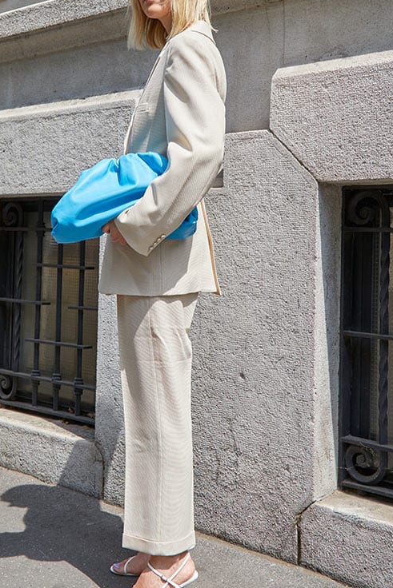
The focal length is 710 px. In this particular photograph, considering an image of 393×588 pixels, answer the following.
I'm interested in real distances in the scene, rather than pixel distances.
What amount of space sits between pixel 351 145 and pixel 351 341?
2.85 feet

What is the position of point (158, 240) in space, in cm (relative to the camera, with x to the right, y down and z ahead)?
(-13, -19, 243)

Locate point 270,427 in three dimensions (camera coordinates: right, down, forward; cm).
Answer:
(32, 58, 310)

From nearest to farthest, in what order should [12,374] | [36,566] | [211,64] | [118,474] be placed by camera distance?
[211,64] < [36,566] < [118,474] < [12,374]

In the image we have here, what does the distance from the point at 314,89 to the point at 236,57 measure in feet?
1.70

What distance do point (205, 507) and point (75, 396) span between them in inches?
48.9

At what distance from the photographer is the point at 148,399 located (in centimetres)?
261

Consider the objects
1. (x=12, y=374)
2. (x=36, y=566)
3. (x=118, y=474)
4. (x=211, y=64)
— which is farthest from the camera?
(x=12, y=374)

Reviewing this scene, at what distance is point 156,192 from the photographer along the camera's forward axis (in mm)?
2351

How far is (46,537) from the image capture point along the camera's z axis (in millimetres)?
3275

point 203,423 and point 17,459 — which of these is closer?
point 203,423

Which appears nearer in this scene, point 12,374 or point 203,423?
point 203,423

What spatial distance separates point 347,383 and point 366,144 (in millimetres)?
1046

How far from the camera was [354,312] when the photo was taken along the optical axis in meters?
3.15

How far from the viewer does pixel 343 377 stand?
3.11 meters

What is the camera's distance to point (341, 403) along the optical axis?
3.11 m

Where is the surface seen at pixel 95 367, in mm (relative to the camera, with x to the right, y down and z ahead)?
(-608, 441, 4286)

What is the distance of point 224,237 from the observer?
326cm

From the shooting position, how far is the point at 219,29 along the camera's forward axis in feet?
11.1

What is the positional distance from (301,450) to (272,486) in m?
0.22

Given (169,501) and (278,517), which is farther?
(278,517)

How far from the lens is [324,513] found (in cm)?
292

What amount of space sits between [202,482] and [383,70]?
1.98 metres
